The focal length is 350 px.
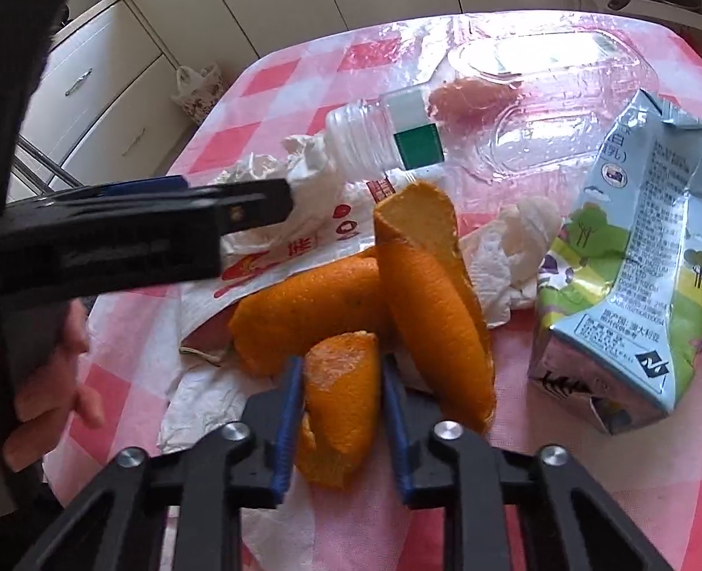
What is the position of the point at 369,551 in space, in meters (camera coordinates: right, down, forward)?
(0.007, 0.093, 0.097)

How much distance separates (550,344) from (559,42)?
27.1 centimetres

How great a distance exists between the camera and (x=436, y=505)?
0.068 meters

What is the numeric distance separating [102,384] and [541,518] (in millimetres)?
238

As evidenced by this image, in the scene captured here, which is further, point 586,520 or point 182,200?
point 182,200

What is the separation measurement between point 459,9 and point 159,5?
106.9 cm

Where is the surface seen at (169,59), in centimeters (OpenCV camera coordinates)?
(-74.8, -93.8, 108.5)

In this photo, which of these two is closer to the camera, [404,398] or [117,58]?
[404,398]

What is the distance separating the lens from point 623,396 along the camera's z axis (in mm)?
66

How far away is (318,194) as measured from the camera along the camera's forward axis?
0.493 ft

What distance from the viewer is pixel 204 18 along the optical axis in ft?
2.990

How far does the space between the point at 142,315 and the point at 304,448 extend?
153mm

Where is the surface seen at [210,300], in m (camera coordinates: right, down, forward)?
(-0.068, 0.007, 0.160)

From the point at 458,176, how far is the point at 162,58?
1.486 meters

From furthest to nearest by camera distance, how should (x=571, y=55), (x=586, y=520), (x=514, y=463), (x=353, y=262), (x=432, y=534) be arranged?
(x=571, y=55)
(x=353, y=262)
(x=432, y=534)
(x=514, y=463)
(x=586, y=520)

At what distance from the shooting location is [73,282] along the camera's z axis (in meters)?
0.066

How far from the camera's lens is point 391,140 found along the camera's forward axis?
140 mm

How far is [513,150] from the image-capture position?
0.163 metres

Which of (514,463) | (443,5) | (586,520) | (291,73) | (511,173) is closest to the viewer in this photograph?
(586,520)

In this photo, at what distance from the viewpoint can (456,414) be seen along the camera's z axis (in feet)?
0.338

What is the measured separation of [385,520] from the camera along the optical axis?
0.102m

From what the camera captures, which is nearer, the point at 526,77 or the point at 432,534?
the point at 432,534

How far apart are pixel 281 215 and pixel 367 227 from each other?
0.046 metres
